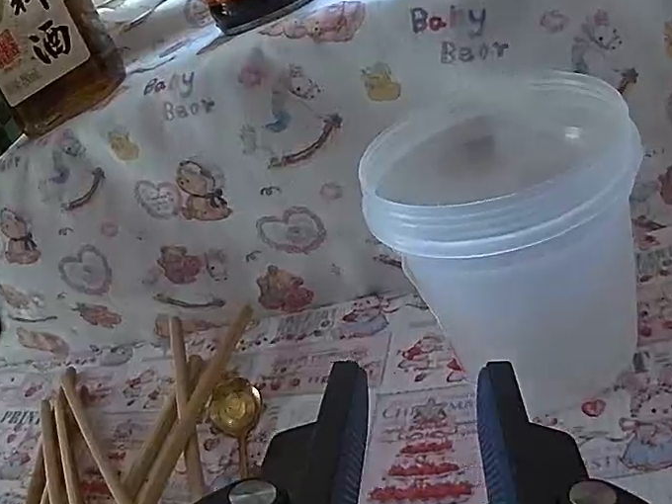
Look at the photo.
Estimate the physical length of the translucent plastic cup at (541, 210) from the picture. I need it in millimeters.
around 133 mm
Any idea how wide the translucent plastic cup at (541, 210) is? I need it in millimeters.
around 75 mm
Quick one: depth of the translucent plastic cup at (541, 210)? I need it in millimeters.
around 169 mm
